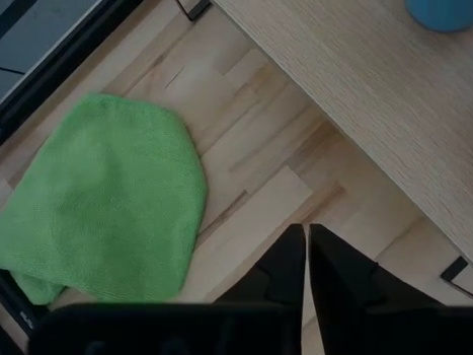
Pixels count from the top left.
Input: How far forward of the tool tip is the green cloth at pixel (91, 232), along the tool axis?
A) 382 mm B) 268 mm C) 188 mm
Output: C) 188 mm
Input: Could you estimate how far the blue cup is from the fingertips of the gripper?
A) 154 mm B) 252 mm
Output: A) 154 mm
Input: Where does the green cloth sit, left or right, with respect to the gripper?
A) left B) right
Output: A) left
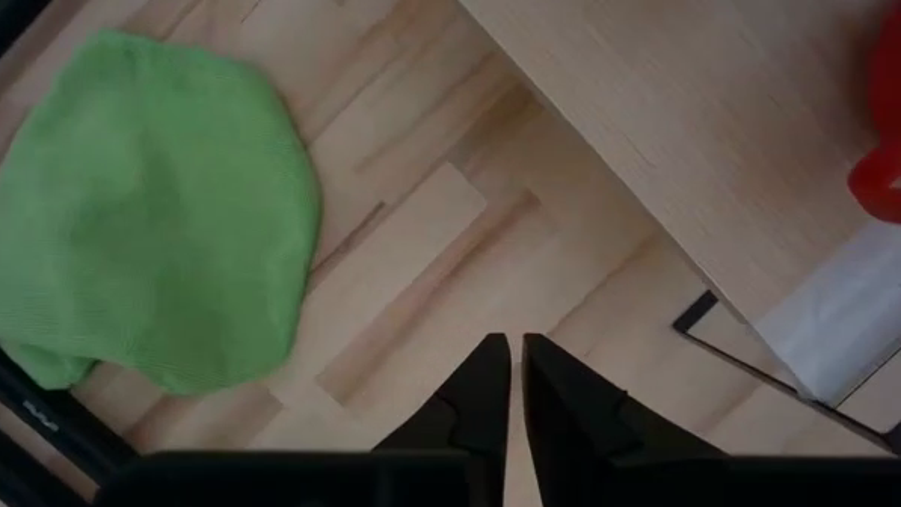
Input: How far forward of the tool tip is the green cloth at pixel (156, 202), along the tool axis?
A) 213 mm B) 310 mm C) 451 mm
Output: A) 213 mm
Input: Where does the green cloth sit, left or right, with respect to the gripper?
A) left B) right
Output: A) left
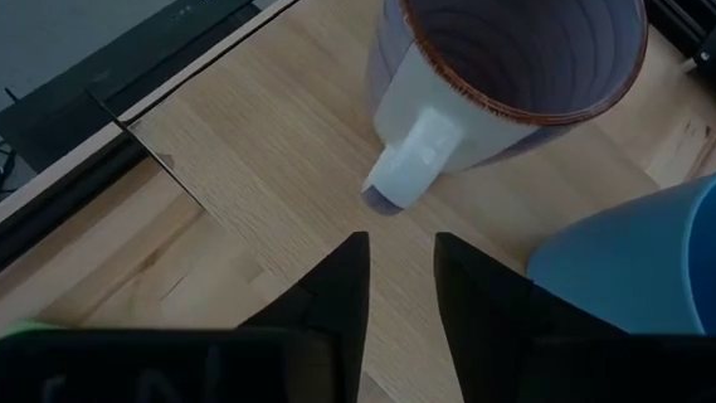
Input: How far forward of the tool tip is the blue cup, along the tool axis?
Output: 10 mm
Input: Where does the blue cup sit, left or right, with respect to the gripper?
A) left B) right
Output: B) right
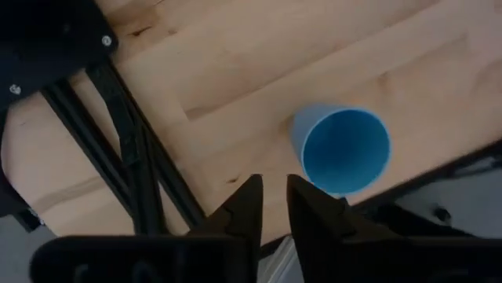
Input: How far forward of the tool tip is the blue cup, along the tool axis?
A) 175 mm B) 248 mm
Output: A) 175 mm
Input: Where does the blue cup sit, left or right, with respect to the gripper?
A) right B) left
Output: A) right
